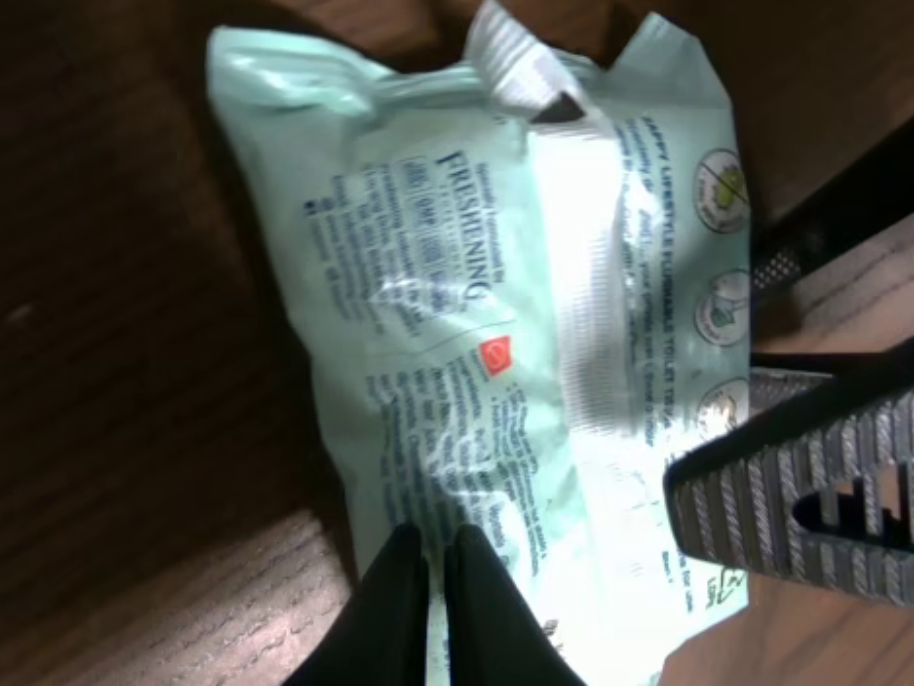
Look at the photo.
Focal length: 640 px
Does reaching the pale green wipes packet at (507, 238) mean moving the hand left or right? Right
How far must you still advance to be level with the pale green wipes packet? 1.1 centimeters
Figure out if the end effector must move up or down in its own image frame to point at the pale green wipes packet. Up
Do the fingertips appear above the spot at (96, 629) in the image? Yes
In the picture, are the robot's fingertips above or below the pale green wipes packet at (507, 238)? Below
